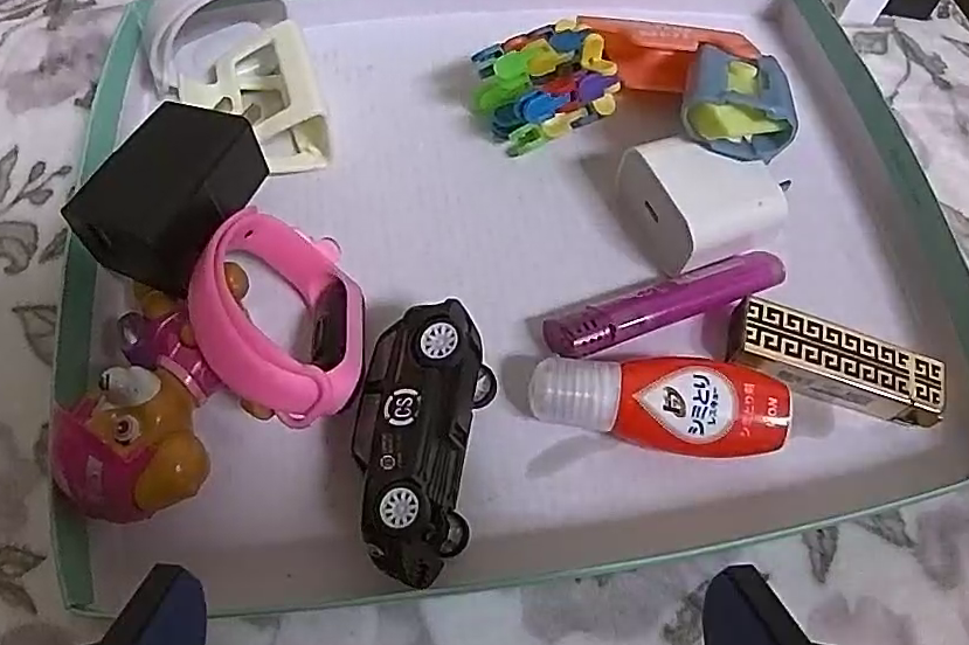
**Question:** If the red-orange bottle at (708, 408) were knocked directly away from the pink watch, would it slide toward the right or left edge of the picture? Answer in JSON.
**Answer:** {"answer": "right"}

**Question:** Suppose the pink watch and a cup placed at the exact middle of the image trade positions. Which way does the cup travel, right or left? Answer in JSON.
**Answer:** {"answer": "left"}

